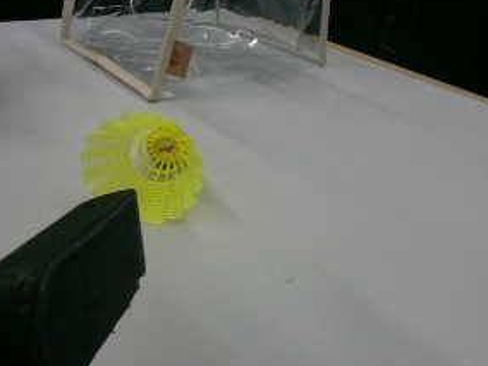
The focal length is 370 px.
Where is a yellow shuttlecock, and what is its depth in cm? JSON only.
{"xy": [141, 158], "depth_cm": 24.0}
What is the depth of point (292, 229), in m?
0.23
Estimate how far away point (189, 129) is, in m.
0.31
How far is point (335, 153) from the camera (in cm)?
31.0
